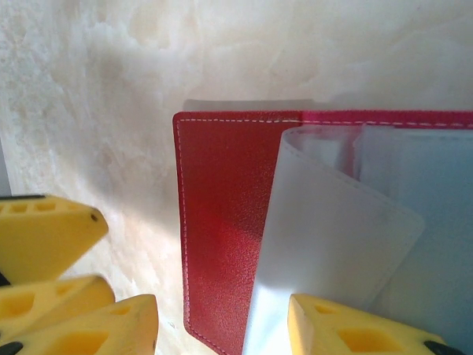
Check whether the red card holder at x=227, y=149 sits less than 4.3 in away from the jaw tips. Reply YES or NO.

YES

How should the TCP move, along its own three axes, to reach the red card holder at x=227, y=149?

right: 0.1 in, up: 1.5 in, forward: 1.5 in

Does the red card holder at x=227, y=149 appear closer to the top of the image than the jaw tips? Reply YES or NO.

YES

